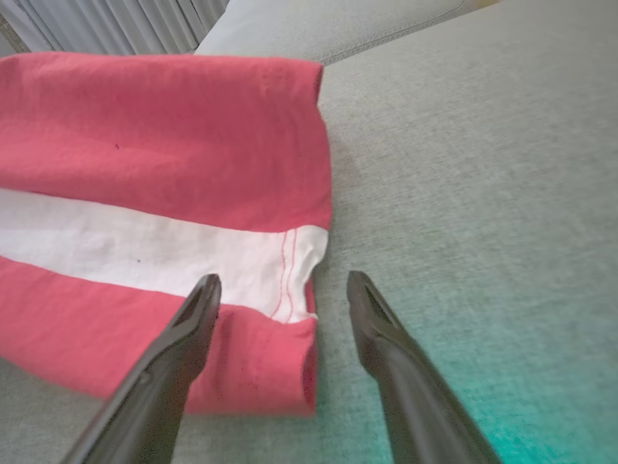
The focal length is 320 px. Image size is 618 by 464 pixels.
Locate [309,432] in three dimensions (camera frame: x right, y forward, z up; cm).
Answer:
(0.0, 8.8, -5.8)

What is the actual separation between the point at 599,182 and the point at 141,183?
0.582ft

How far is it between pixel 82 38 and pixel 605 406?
13.646 ft

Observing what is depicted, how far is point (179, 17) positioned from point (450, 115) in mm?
3667

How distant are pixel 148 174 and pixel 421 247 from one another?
0.382 feet

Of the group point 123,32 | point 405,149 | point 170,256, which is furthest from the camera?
point 123,32

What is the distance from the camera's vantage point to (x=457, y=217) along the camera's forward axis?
0.407 ft

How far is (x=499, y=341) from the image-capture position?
0.302ft

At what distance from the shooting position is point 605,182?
118 millimetres

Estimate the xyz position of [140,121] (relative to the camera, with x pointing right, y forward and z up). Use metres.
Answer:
(-0.072, 0.133, 0.047)

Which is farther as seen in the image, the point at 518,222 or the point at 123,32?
the point at 123,32

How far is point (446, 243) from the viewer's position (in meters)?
0.12

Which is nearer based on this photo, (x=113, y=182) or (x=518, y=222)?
(x=518, y=222)

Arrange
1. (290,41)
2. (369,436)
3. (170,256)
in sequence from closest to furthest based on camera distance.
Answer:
(369,436)
(170,256)
(290,41)

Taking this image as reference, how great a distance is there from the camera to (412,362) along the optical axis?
0.235 feet

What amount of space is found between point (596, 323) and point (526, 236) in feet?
0.11

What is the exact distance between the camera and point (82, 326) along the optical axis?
0.11 meters

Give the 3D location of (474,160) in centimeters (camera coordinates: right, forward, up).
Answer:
(6.9, 14.3, 3.0)

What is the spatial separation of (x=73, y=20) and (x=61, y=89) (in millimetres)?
3973

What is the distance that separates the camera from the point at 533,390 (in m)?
0.08

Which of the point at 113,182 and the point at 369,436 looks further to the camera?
the point at 113,182

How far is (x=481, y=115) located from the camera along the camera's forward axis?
0.17 m

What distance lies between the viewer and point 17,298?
11.8cm
